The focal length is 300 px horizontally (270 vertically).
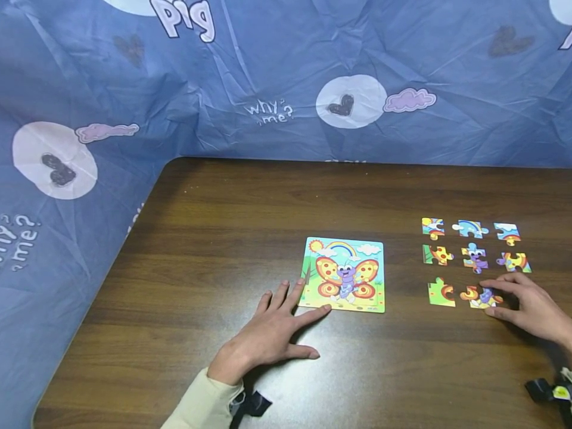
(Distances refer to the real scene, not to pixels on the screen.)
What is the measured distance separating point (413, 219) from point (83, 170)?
0.592m

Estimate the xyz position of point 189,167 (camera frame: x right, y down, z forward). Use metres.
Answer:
(-0.225, -0.124, 0.746)

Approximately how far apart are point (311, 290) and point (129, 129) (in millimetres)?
436

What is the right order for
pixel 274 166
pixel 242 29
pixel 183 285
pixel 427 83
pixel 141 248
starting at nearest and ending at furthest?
pixel 242 29 < pixel 427 83 < pixel 183 285 < pixel 141 248 < pixel 274 166

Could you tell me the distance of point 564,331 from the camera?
1.172ft

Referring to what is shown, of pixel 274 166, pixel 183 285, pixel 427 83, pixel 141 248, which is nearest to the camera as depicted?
pixel 427 83

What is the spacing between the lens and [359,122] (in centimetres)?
56.8

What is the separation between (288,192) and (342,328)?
330 mm

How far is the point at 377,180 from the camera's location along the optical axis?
0.673 meters

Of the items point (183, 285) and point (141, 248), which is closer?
point (183, 285)

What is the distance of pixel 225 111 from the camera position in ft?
1.888

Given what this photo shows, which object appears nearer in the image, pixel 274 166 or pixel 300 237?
pixel 300 237

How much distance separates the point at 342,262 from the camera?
0.549 metres

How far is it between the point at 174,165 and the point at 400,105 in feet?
1.751

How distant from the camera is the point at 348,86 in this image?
491 millimetres

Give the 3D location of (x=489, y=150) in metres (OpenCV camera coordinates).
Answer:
(0.444, -0.155, 0.607)

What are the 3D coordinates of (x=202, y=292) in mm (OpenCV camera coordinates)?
(-144, 151, 547)

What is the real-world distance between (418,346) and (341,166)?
451 millimetres

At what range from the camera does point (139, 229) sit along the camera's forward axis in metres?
0.642

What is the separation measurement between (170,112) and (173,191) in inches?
7.33

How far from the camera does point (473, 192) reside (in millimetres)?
625

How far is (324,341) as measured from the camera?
46.9 centimetres
